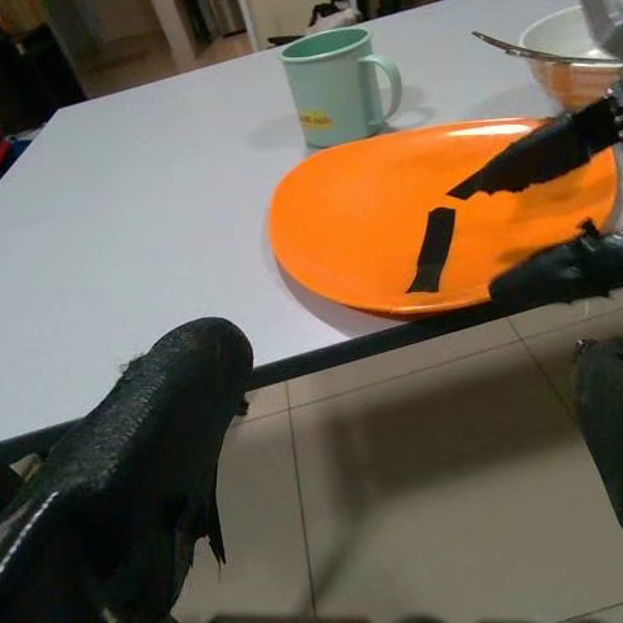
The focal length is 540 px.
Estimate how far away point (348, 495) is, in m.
0.94
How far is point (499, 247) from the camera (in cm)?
30.9
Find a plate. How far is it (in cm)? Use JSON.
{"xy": [352, 208], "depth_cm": 37.8}
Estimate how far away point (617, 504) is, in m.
0.09
